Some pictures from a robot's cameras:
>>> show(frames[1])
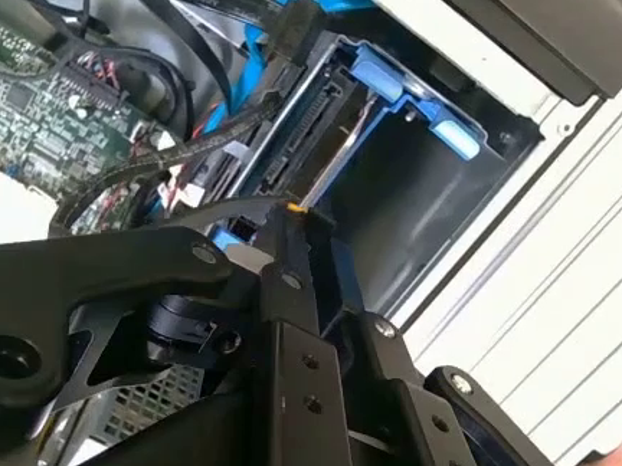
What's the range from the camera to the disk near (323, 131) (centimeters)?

19.4 cm.

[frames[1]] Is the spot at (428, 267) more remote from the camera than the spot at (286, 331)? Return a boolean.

True

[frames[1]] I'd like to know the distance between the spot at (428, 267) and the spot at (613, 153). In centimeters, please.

20.6 cm.

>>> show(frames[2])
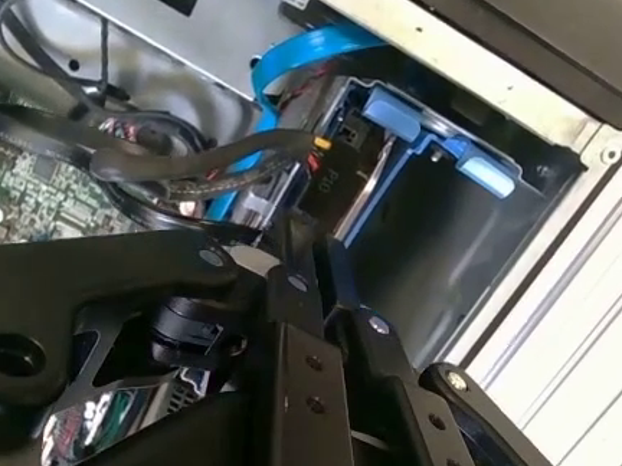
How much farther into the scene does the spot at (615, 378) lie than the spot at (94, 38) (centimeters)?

5.6 cm.

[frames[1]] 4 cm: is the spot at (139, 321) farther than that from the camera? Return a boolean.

True

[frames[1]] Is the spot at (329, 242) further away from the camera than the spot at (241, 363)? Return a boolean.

True

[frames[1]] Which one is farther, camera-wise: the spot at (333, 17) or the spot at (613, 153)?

The spot at (613, 153).

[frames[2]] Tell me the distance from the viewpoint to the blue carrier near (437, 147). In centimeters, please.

19.8 cm.

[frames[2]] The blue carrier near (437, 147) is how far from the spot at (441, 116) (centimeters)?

3.0 cm.

